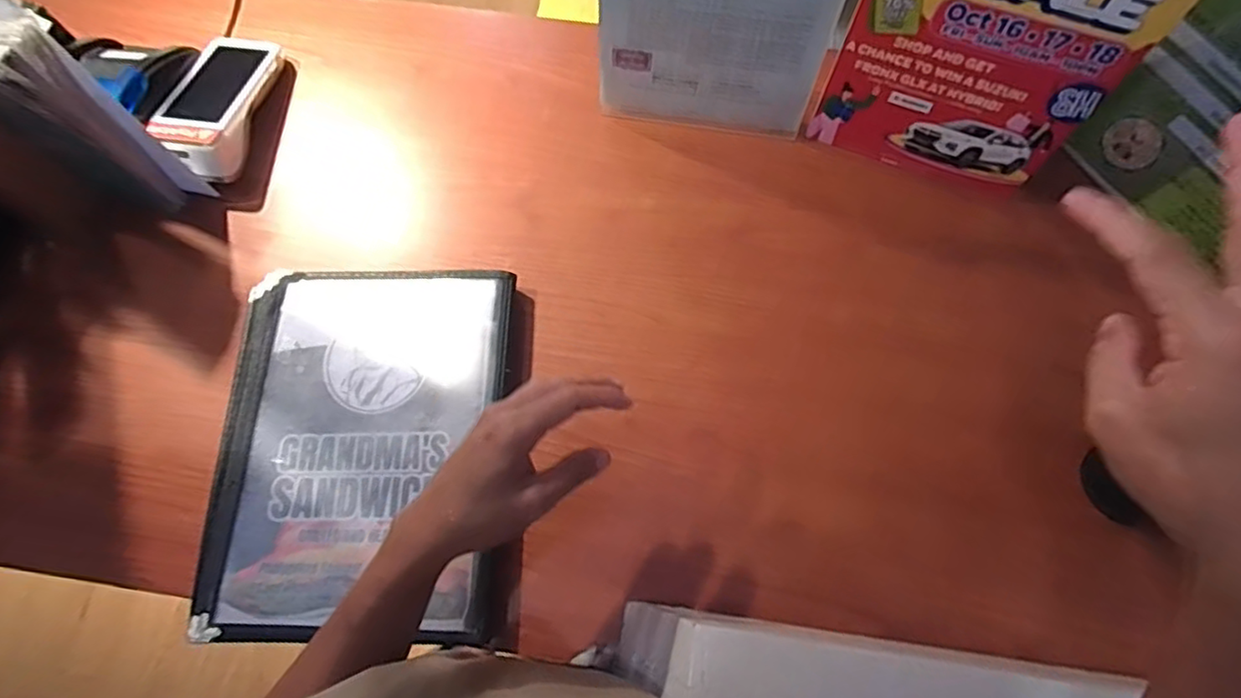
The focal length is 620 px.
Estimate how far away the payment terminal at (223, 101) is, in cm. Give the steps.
Edges: (275, 43), (182, 162)
Real size ≈ 15.4 cm
Size in pixels = √((275 − 182)² + (162 − 43)²) = 151 px
Distance from the camera = focal length × real size ÷ size in pixels = 620 × 15.4 ÷ 151 = 63.2 cm
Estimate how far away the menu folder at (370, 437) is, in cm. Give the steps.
Edges: (301, 270), (301, 642)
Real size ≈ 32.1 cm
Size in pixels = 642 − 270 = 372 px
Distance from the camera = focal length × real size ÷ size in pixels = 620 × 32.1 ÷ 372 = 53.5 cm
